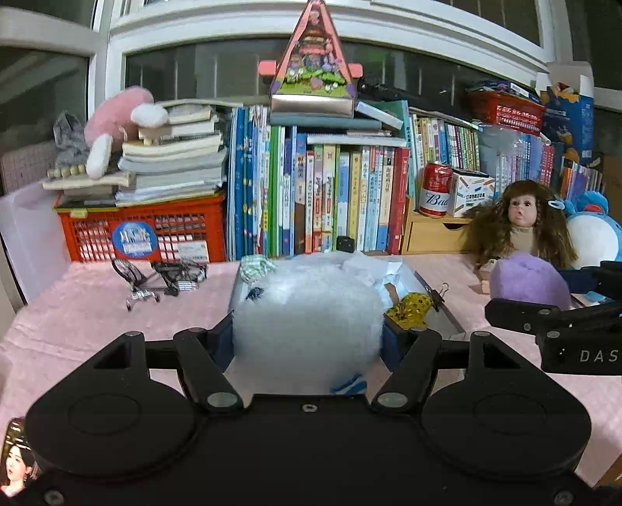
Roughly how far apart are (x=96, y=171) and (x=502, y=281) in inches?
21.84

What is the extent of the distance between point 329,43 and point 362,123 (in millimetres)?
205

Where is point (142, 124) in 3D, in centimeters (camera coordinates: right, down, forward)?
(-29.2, -21.2, 41.8)

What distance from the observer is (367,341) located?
0.391ft

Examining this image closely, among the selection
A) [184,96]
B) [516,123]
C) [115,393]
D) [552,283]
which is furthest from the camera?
[184,96]

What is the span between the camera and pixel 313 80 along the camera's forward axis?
0.531 meters

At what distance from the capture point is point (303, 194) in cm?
56.5

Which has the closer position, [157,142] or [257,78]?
[157,142]

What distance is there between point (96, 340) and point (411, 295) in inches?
17.92

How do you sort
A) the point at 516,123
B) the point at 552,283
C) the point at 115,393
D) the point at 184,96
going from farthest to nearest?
1. the point at 184,96
2. the point at 516,123
3. the point at 552,283
4. the point at 115,393

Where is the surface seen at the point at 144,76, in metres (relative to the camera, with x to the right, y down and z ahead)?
(-0.456, -0.468, 0.608)

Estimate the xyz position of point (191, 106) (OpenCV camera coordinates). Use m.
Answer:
(-0.213, -0.251, 0.453)

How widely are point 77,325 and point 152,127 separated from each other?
1.163 ft

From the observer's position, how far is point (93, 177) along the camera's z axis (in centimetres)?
38.5

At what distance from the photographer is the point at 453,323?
34.6 centimetres

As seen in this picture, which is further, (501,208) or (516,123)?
(516,123)

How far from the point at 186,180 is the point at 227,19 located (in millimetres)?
447

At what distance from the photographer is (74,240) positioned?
1.553ft

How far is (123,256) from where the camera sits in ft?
1.669

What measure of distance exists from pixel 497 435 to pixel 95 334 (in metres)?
0.457

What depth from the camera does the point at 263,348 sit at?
0.384ft

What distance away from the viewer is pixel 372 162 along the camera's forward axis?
561mm

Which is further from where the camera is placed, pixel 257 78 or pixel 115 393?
pixel 257 78
